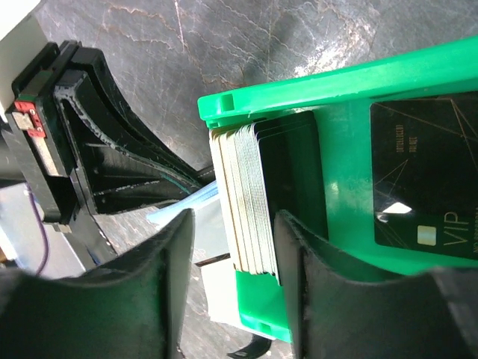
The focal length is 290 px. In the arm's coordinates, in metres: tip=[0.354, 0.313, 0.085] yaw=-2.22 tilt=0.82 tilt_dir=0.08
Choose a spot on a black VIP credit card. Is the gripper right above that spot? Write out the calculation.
Black VIP credit card: pixel (423, 137)
Going straight down, the gripper lands at: (249, 205)
Gap right in the image: about 0.074 m
Gap up in the image: about 0.038 m
Image right, in the arm's axes = (cos(yaw), sin(yaw)) = (cos(-2.22), sin(-2.22)) = (-0.605, -0.797)
Image up, in the arm's axes = (-sin(yaw), cos(yaw)) = (0.797, -0.605)
Move = gap right * image right + gap up * image up = 0.074 * (-0.605, -0.797) + 0.038 * (0.797, -0.605) = (-0.014, -0.082) m
Target = tip + move = (0.354, 0.313) + (-0.014, -0.082) = (0.340, 0.231) m
Length of the move = sqrt((-0.014)^2 + (-0.082)^2) = 0.083 m
Lined up (within 0.02 m)? 0.083 >= 0.02, so no
